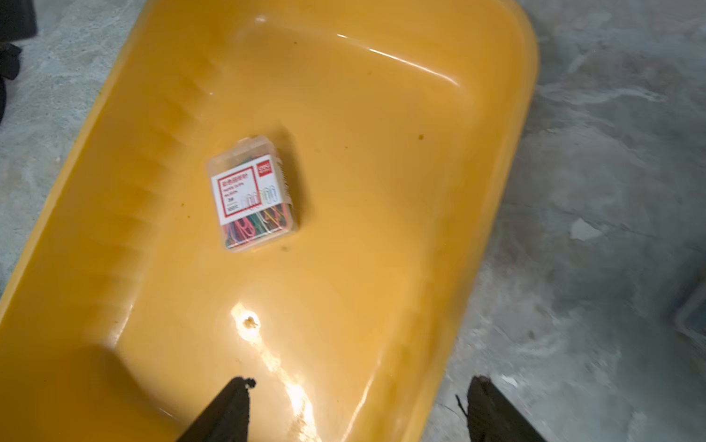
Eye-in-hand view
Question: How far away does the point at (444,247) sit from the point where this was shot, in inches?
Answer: 8.2 inches.

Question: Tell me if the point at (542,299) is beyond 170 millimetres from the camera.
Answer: Yes.

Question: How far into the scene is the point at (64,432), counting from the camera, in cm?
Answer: 20.7 centimetres.

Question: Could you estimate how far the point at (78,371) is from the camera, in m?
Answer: 0.231 metres.

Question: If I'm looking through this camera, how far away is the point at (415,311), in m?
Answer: 0.220 metres.

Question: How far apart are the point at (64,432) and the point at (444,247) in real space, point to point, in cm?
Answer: 27.2 centimetres.

